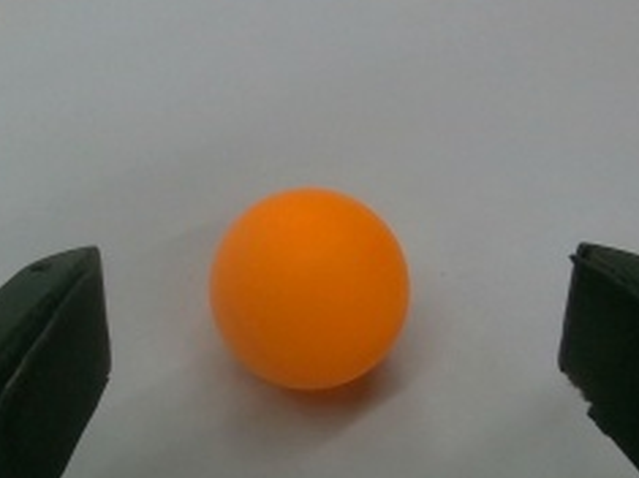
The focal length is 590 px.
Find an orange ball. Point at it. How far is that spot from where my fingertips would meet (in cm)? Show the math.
Where the fingertips would meet: at (327, 281), depth ≈ 11.4 cm
Orange ball: at (311, 275), depth ≈ 10.5 cm
Ahead = object depth − fingertip depth = 10.5 − 11.4 = -0.9 cm
Right of the fingertips ≈ -0.4 cm
Down from the fingertips ≈ -0.1 cm
Total distance = √(ahead² + right² + down²) = √((-0.9)² + (-0.4)² + (-0.1)²) = 1.0 cm
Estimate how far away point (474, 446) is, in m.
0.12
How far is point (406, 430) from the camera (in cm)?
12.5
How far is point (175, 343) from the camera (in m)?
0.13
